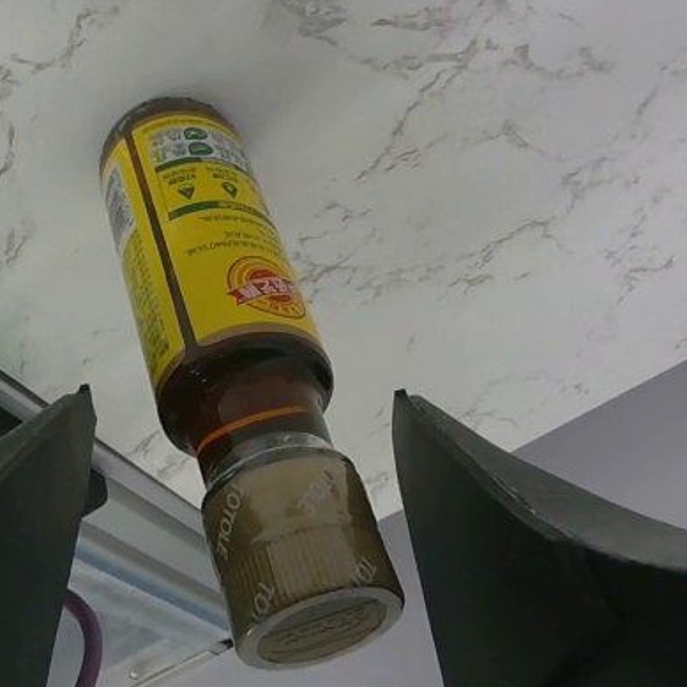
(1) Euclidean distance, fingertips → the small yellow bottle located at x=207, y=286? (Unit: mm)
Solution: 28
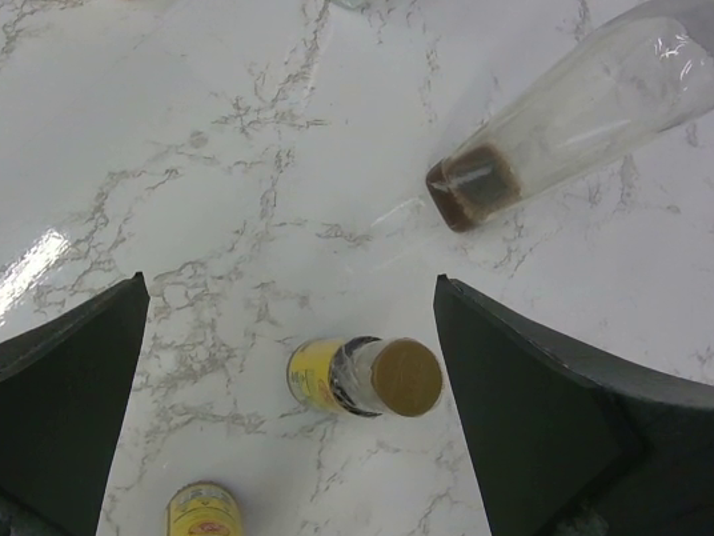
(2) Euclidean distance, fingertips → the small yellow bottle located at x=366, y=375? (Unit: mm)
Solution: 69
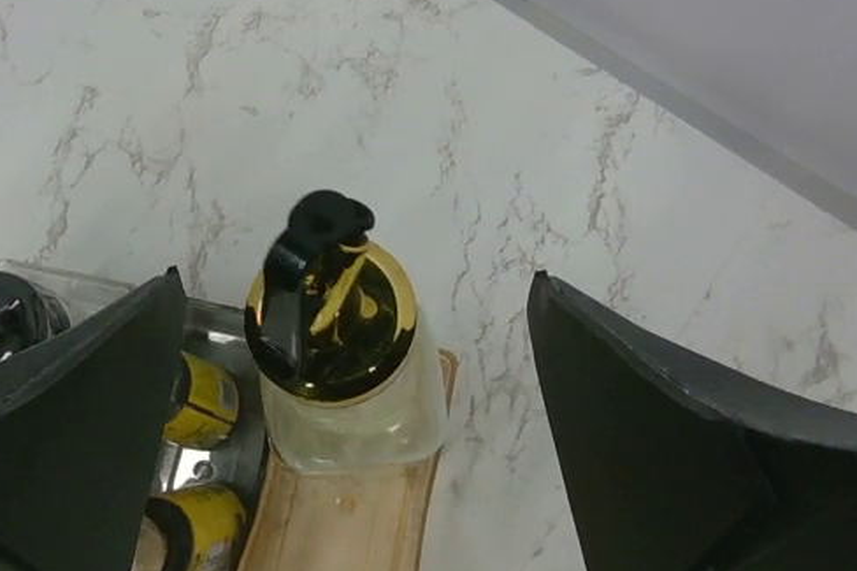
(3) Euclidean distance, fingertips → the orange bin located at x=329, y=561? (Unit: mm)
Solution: 265
